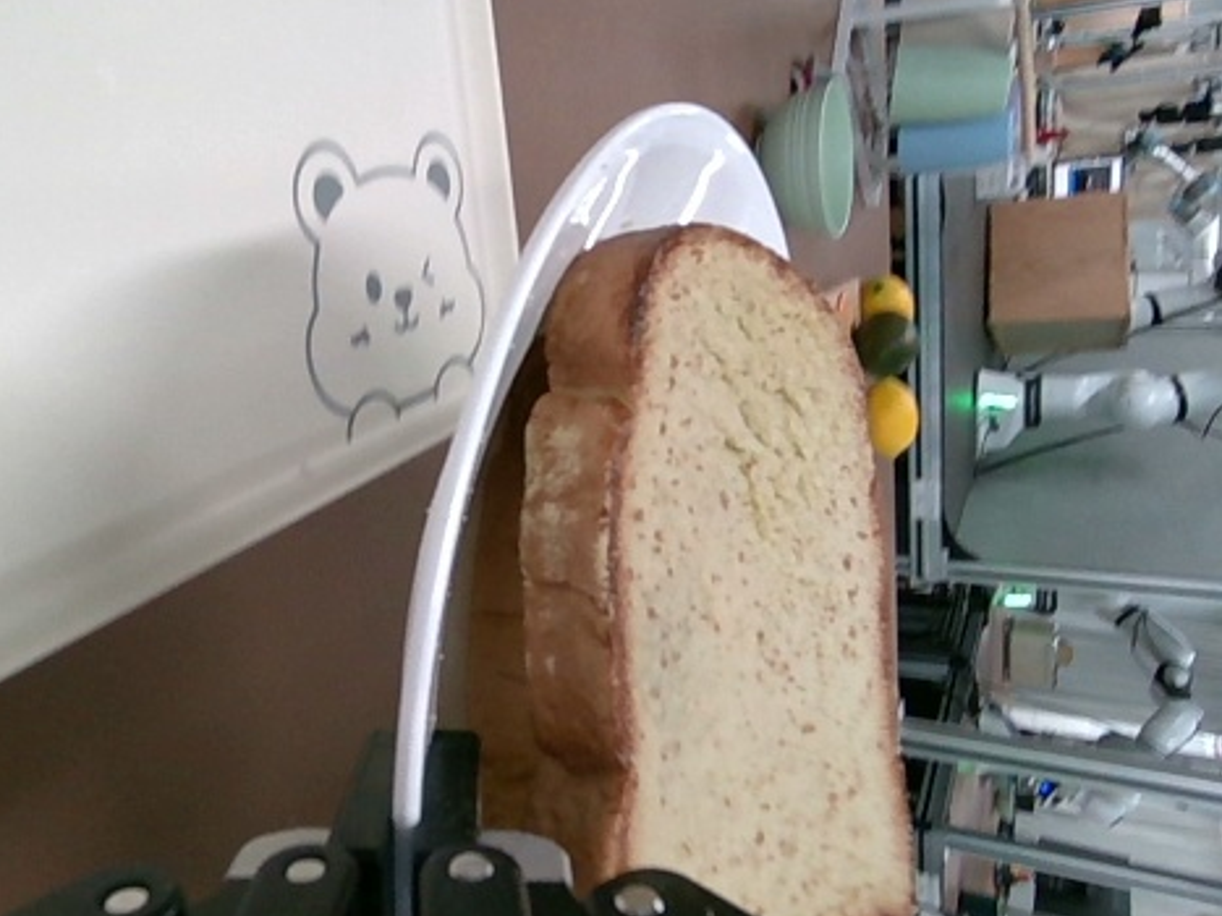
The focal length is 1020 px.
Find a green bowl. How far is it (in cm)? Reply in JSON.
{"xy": [804, 147], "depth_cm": 76.1}
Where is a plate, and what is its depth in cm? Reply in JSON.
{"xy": [671, 166], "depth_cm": 20.1}
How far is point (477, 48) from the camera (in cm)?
41.7
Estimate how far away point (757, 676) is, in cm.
17.7
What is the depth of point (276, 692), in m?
0.317
